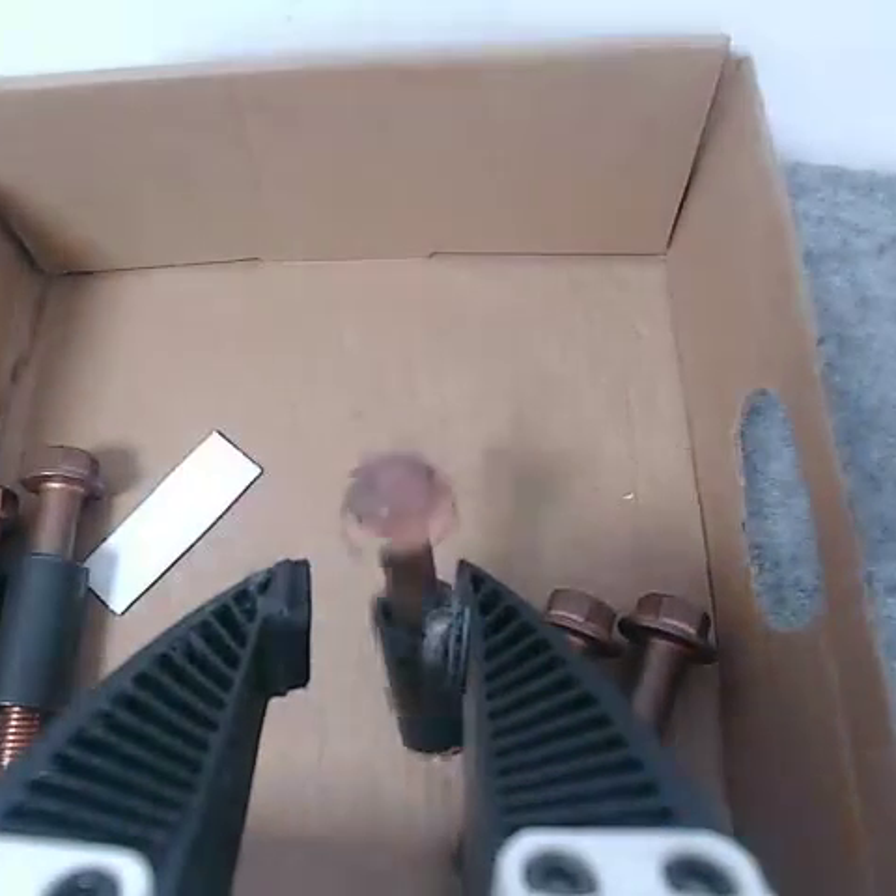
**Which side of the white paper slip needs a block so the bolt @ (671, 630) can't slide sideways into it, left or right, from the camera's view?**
right

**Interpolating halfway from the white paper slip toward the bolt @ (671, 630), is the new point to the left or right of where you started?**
right

